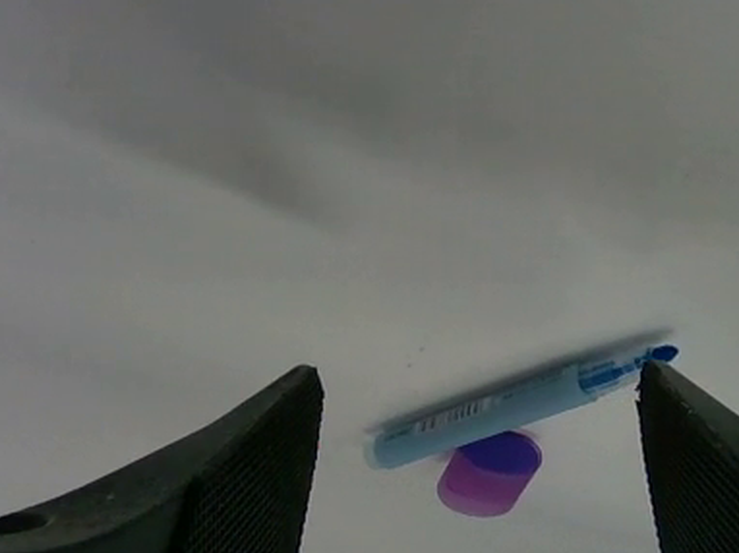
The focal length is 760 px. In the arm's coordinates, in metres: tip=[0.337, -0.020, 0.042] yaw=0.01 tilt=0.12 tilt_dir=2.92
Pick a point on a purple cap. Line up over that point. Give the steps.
Purple cap: at (492, 470)
Spot straight below the gripper: (493, 256)
Offset right in the picture ≈ 0.001 m
Offset up in the picture ≈ -0.081 m
Picture right, in the arm's axes = (cos(yaw), sin(yaw)) = (cos(0.01), sin(0.01)) = (1.000, 0.010)
Picture up, in the arm's axes = (-sin(yaw), cos(yaw)) = (-0.010, 1.000)
Move = offset right × picture right + offset up × picture up = 0.001 × (1.000, 0.010) + (-0.081) × (-0.010, 1.000) = (0.002, -0.081) m
New position = tip + move = (0.337, -0.020) + (0.002, -0.081) = (0.339, -0.101) m
Distance to move = √(0.002² + (-0.081)²) = 0.081 m
Lined up already (within 0.02 m)? 0.081 ≥ 0.02, so no
